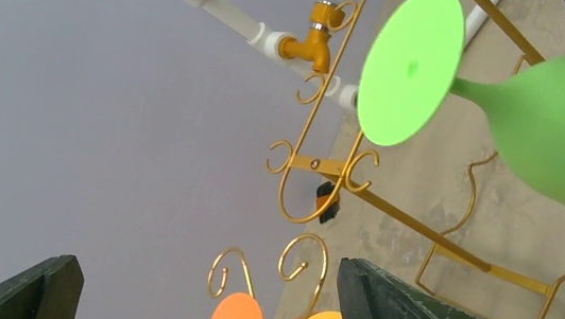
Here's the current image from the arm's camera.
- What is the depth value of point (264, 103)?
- 846 millimeters
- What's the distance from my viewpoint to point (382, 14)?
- 990 millimeters
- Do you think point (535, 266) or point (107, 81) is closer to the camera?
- Point (535, 266)
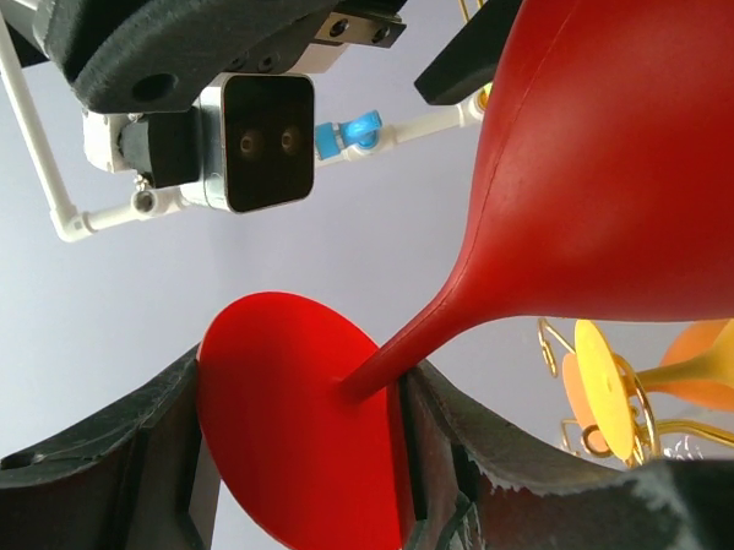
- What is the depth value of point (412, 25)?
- 890 millimeters
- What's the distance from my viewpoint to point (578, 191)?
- 84 millimeters
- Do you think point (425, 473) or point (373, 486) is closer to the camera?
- Point (425, 473)
